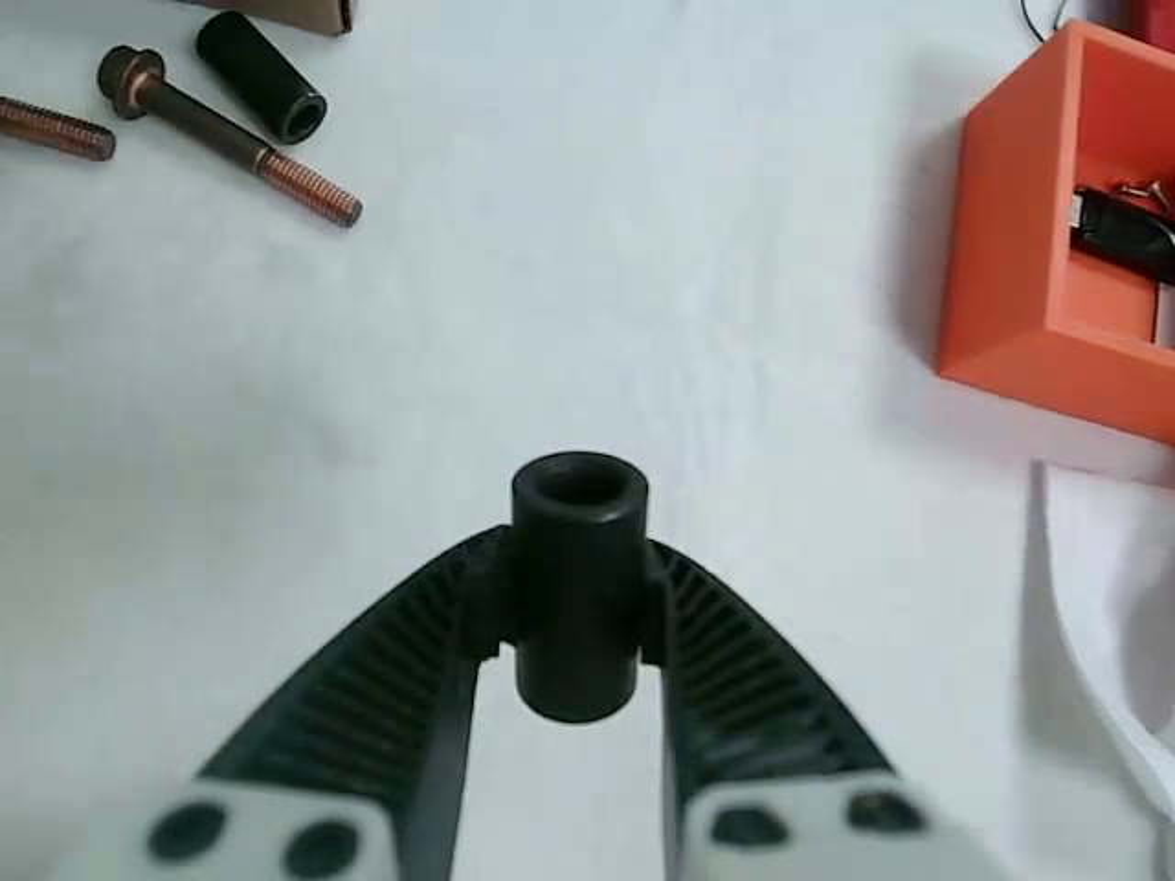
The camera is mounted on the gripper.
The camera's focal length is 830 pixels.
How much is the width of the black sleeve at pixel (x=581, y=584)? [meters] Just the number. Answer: 0.02
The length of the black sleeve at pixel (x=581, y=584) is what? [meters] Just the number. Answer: 0.04
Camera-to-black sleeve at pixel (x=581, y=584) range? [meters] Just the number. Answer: 0.12
